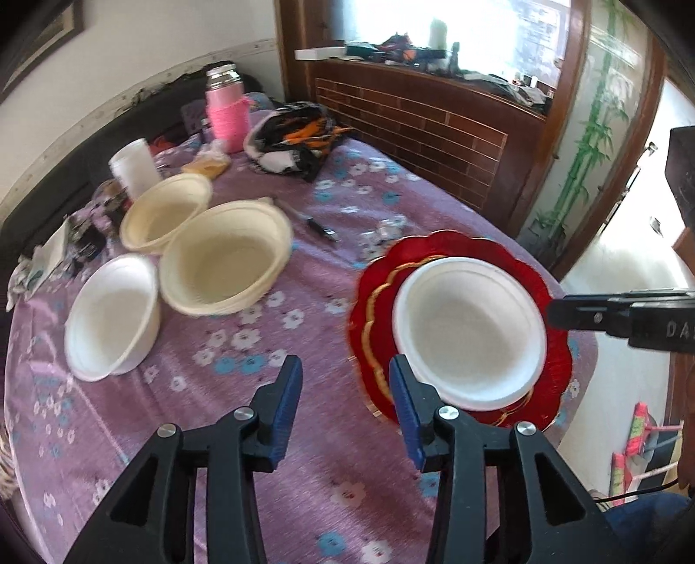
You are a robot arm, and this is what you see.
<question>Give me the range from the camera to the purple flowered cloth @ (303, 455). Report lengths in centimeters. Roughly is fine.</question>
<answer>I'd estimate 18cm.</answer>
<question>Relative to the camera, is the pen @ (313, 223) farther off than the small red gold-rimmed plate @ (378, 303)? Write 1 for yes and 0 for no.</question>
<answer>1</answer>
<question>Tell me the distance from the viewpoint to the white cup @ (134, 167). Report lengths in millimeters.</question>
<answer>It's 334mm away.</answer>
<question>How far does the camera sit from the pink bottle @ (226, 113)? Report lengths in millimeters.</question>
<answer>375mm, roughly.</answer>
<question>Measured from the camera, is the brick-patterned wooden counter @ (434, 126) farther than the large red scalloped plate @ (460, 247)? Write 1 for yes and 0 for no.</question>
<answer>1</answer>
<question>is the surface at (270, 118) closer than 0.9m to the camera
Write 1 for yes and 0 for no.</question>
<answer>1</answer>
